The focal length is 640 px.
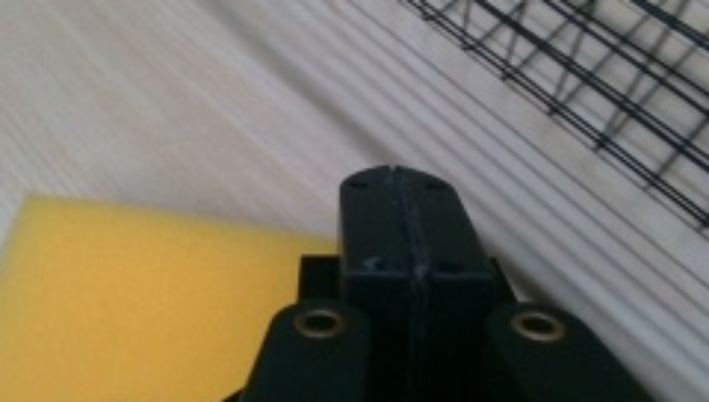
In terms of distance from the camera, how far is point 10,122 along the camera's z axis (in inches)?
6.45

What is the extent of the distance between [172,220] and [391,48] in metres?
0.069

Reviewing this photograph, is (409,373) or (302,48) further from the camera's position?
(302,48)

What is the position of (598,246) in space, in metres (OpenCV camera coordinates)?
(0.052, 0.010, 0.141)

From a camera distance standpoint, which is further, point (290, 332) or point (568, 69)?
point (568, 69)

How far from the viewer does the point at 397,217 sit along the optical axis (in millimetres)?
89

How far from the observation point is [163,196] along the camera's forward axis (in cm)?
15.2

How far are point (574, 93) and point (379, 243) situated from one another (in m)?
0.092

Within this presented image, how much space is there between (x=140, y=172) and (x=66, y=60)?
0.142 ft

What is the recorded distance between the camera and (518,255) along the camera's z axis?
14.1cm

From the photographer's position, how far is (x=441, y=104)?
15.6cm

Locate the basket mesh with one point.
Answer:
(663, 7)

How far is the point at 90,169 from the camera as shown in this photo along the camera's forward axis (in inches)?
6.17

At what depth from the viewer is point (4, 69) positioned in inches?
6.72

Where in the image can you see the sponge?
[128,335]

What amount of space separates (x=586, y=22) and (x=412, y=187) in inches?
3.53

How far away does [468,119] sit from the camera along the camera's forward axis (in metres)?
0.154

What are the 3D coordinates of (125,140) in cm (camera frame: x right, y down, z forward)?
(-5.8, -1.5, 15.9)

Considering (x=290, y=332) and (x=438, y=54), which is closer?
(x=290, y=332)
